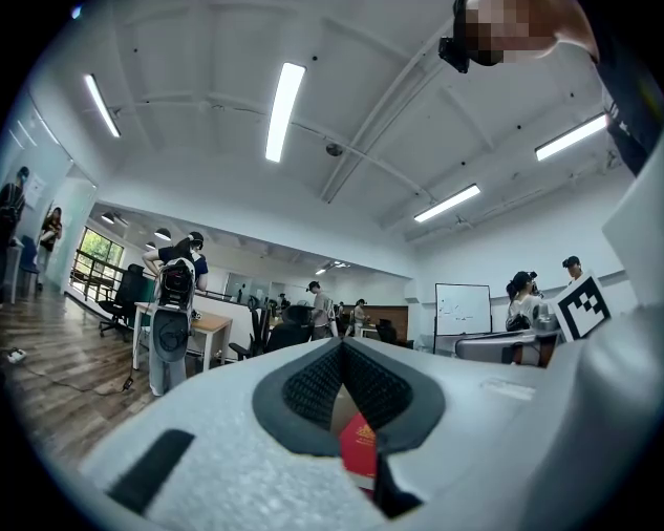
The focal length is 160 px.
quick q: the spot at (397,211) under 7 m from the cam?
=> yep
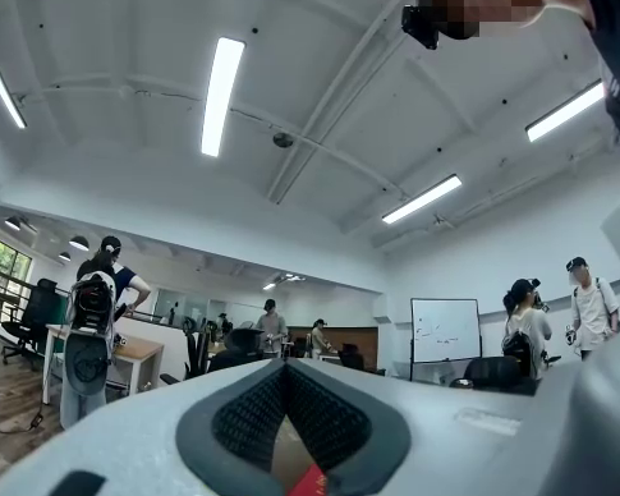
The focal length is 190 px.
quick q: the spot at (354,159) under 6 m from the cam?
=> yep
